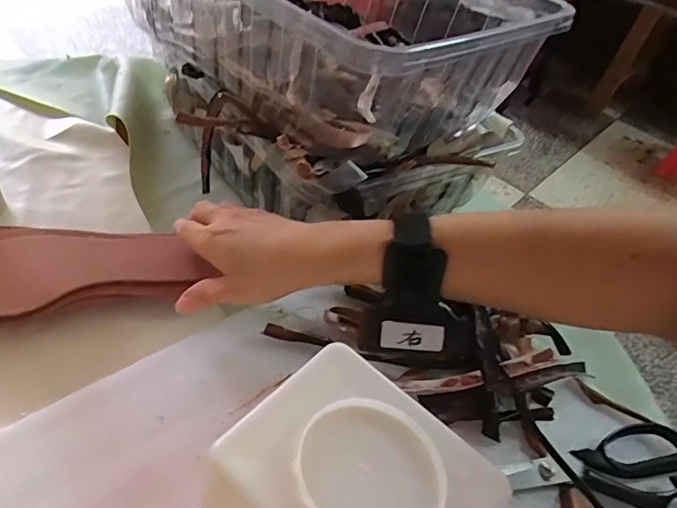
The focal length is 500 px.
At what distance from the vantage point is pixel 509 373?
1.316 feet

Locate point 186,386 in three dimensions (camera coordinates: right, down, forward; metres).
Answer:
(-0.111, 0.096, 0.348)

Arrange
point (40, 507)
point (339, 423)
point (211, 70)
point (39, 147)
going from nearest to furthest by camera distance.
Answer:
1. point (339, 423)
2. point (40, 507)
3. point (211, 70)
4. point (39, 147)

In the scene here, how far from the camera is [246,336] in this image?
38.9cm

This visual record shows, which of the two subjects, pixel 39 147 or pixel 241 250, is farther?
pixel 39 147

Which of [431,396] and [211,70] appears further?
[211,70]

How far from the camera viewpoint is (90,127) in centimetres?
54.7

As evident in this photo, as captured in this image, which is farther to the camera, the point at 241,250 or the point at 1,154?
the point at 1,154

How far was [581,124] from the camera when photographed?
94.51 inches

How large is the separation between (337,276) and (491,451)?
17.5 cm

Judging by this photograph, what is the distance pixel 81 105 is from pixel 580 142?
2360 mm

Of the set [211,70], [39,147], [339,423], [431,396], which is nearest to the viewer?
[339,423]

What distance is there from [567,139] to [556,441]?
2255 mm

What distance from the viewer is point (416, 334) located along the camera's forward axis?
34.0cm

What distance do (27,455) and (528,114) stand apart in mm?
2300

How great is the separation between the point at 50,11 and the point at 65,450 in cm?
234.4

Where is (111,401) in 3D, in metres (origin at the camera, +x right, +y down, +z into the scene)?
(-0.157, 0.102, 0.325)

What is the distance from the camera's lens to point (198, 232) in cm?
35.3

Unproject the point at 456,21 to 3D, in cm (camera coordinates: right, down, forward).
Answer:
(11.2, -22.8, 53.3)

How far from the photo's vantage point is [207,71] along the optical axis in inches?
17.84

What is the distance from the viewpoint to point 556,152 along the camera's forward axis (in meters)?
2.263

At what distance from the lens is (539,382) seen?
420mm

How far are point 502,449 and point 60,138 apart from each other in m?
0.521
